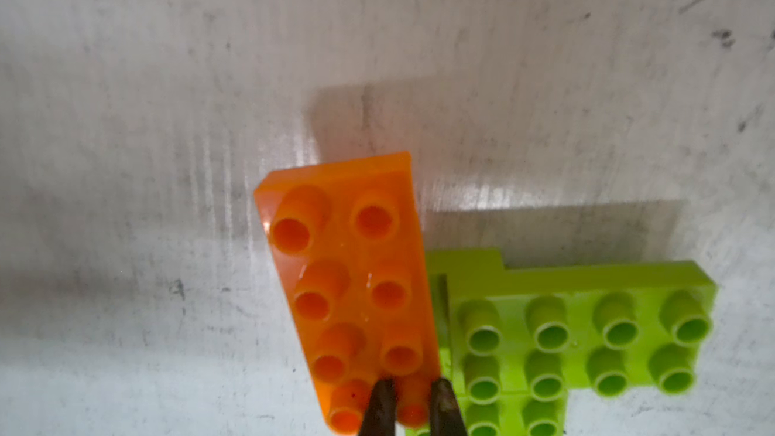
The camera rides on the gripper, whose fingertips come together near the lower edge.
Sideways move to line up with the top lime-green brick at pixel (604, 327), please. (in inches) Approximately 1.8 in right.
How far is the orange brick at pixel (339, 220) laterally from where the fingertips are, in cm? Estimate: 1.5 cm left.
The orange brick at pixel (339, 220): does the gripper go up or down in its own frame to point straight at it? The gripper should go up.
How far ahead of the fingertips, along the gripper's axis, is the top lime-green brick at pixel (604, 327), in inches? I'd say 0.3 in.
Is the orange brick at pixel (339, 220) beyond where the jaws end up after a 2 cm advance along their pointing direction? no
